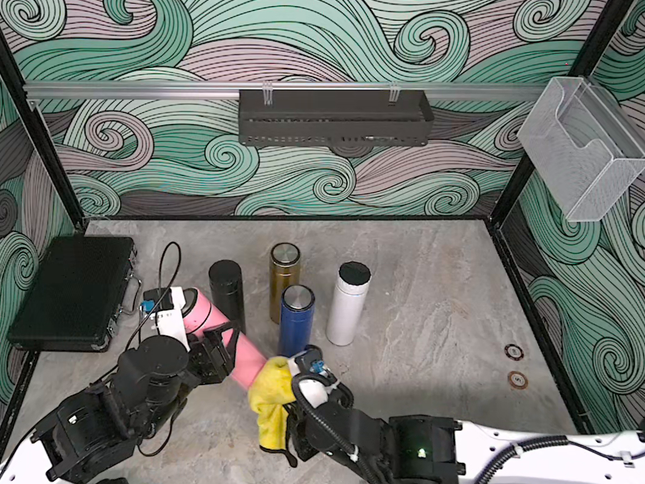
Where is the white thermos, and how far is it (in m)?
(354, 280), 0.830 m
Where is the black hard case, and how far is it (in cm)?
(73, 272), 105.3 cm
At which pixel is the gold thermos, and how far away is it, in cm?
(285, 260), 86.6 cm
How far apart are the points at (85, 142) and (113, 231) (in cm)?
24.8
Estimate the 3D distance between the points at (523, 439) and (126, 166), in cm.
103.5
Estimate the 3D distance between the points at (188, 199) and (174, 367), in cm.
80.9
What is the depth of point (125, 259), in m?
1.081
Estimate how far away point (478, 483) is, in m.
0.460
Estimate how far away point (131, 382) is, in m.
0.453
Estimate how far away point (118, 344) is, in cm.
99.4
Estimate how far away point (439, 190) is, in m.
1.220
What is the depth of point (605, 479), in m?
0.427
